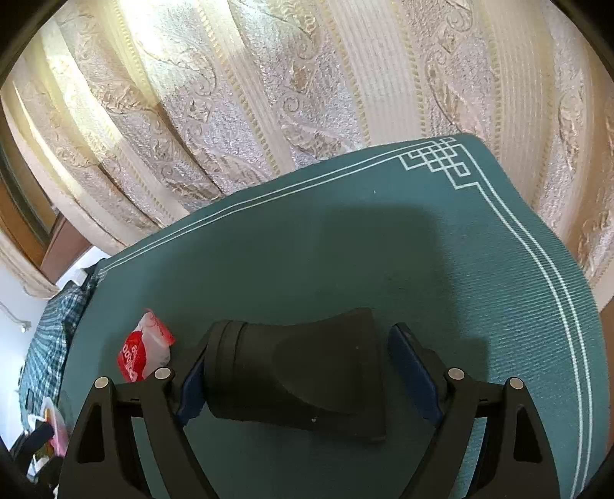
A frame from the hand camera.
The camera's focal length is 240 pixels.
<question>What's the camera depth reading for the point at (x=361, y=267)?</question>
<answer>Approx. 161 mm</answer>
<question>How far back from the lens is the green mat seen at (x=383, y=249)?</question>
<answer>Approx. 163 mm</answer>
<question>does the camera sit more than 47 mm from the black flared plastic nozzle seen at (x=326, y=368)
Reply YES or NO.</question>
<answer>YES</answer>
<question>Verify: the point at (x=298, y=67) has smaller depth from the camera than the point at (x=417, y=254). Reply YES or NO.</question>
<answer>NO</answer>
